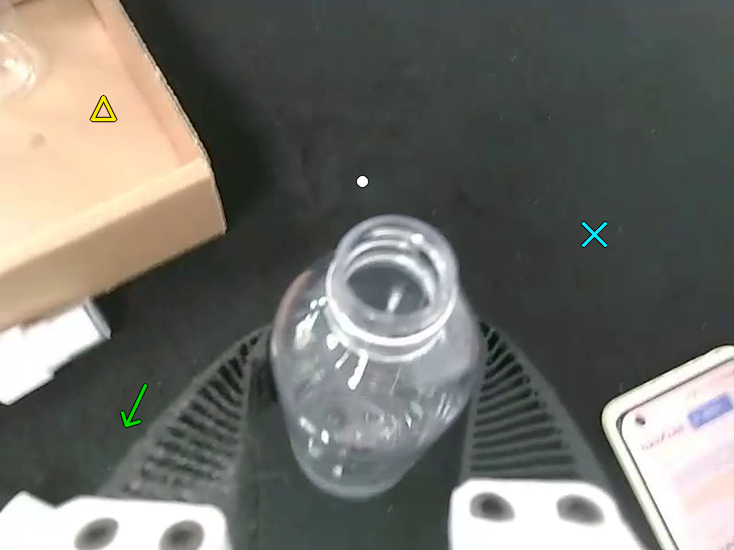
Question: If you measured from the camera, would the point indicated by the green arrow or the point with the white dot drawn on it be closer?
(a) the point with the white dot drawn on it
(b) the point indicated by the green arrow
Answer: b

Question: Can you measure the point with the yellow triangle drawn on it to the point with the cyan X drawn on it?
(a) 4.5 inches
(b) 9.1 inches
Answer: b

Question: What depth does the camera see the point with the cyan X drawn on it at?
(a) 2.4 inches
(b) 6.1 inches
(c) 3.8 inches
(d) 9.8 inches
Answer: d

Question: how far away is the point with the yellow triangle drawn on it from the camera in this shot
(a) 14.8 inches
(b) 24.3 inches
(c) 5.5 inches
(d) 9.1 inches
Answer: d

